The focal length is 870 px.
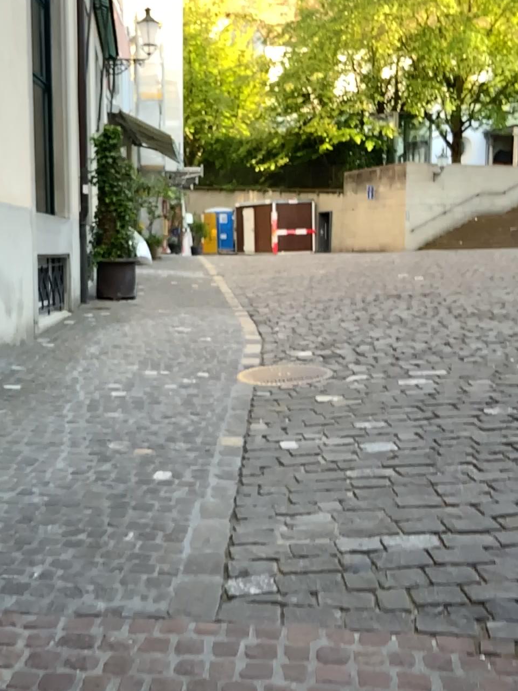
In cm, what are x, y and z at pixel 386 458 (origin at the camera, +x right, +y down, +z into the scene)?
(63, 56, 436)

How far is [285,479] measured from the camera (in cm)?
410

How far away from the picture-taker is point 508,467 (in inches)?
166

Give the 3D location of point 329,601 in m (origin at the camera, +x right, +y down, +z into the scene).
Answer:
(0.23, 0.85, 2.94)

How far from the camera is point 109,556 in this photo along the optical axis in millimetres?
3256

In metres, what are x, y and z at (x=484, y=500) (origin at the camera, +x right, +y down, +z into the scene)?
(0.97, 0.66, 3.84)

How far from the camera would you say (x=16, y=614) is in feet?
9.23

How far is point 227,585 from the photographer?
3.05m

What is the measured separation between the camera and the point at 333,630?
2.76 meters

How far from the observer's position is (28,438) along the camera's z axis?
4642 mm

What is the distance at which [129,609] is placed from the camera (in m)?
2.86

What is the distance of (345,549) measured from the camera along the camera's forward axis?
11.0 feet
